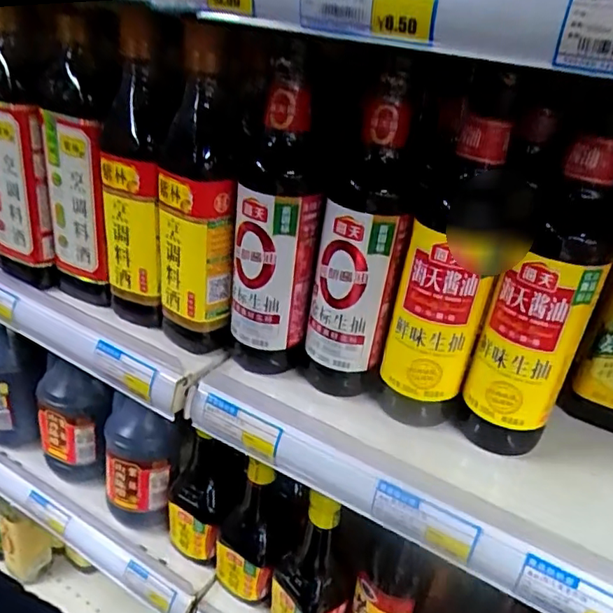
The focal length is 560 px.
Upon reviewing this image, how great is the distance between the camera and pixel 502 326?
37.7 centimetres

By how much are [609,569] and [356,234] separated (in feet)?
0.839

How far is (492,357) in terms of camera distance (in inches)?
15.25

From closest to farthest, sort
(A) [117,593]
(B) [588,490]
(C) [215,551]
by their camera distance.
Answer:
(B) [588,490], (C) [215,551], (A) [117,593]

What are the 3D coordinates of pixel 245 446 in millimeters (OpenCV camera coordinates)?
(-48, 109, 436)

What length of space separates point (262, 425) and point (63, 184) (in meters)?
0.281

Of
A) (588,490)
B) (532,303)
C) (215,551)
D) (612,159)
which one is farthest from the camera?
(215,551)

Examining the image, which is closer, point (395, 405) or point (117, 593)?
point (395, 405)

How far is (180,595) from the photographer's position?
0.600 meters

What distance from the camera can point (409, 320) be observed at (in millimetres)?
399

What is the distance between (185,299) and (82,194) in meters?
0.134

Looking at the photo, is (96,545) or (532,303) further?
(96,545)

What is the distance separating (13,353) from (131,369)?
0.311 m

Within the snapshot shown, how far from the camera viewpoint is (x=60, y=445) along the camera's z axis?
69.2 cm

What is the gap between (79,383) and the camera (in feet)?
2.231

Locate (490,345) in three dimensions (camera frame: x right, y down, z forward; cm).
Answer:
(12.8, 2.7, 38.7)

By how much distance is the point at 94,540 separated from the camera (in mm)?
653

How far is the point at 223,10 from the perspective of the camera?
313 mm

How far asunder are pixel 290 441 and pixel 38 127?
1.126ft

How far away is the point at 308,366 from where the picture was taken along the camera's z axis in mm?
472

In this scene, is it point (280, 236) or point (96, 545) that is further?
point (96, 545)

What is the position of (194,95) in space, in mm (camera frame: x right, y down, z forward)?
(-82, -155, 412)

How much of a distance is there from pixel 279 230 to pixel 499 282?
0.521 ft
